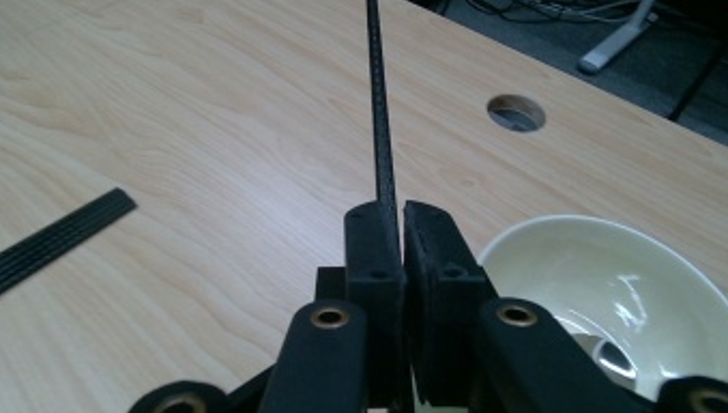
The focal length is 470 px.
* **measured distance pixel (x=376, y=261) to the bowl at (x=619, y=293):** 0.213 m
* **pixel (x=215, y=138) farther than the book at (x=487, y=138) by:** book not found
